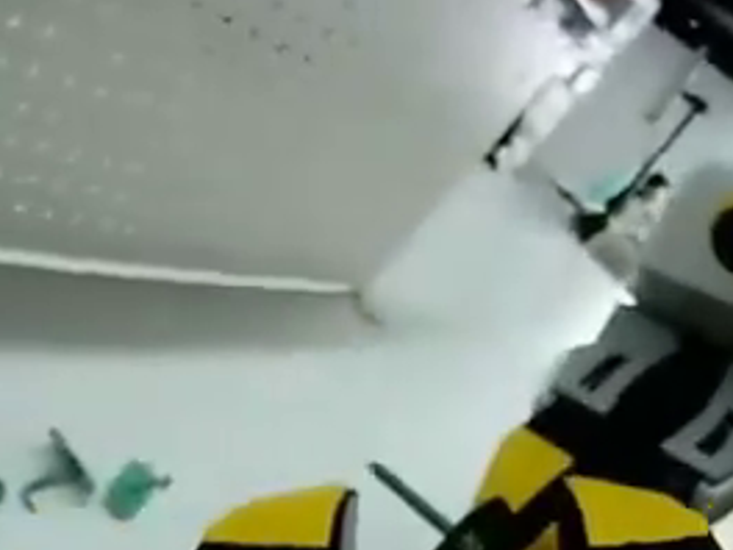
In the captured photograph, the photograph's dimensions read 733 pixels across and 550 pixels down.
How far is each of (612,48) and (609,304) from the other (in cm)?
388.9

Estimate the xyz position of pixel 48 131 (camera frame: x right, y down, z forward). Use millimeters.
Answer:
(-209, -85, 335)

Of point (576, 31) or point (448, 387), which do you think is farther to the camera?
point (576, 31)

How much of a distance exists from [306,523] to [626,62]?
5.462m

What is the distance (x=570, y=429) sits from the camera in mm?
160

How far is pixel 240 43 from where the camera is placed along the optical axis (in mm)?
368

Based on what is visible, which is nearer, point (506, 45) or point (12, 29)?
point (12, 29)

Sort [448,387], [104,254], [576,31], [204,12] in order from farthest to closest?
[576,31] → [448,387] → [104,254] → [204,12]

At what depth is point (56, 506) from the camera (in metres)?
0.287

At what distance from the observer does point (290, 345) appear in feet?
1.823

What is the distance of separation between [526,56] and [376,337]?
34.6 centimetres

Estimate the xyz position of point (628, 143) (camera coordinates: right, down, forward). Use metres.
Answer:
(2.217, -1.100, 4.568)

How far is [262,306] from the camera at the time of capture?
572mm

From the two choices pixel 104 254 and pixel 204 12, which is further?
pixel 104 254

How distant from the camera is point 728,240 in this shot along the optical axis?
0.537 feet

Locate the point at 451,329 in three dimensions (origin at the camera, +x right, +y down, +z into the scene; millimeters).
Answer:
(116, 76, 809)

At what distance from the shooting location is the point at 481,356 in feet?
2.639

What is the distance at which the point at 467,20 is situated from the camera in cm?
46.7

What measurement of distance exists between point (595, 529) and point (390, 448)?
46.0cm

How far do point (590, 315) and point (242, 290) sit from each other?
1027mm

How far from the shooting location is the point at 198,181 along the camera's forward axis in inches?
17.53

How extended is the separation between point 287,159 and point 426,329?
0.355 meters

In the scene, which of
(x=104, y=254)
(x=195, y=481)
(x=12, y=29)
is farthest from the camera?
(x=104, y=254)
